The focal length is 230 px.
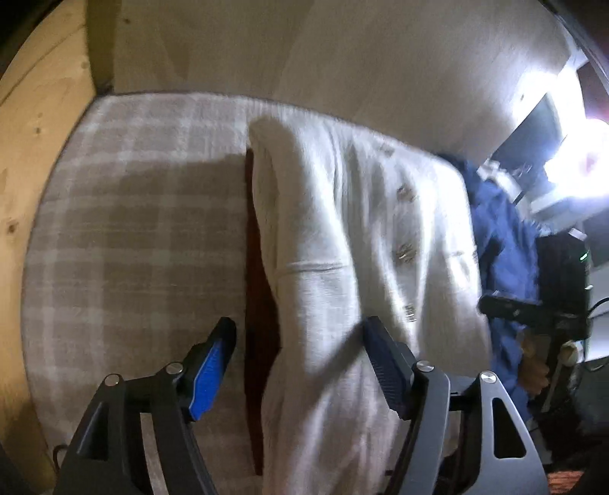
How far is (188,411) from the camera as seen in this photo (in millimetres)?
56

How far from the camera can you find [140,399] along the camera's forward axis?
0.055 m

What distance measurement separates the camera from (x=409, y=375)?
0.076 m
